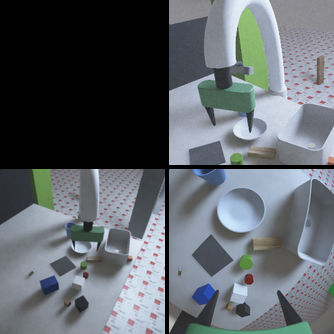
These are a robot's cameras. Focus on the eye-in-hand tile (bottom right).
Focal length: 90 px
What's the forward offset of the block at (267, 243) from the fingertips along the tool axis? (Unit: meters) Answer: 0.122 meters
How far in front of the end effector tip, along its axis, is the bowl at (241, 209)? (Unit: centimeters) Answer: 14.1 centimeters
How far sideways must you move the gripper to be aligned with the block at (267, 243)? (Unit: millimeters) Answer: 56 millimeters right
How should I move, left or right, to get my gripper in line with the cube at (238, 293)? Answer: left
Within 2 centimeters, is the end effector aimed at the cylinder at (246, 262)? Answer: yes
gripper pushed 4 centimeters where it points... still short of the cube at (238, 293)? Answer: yes
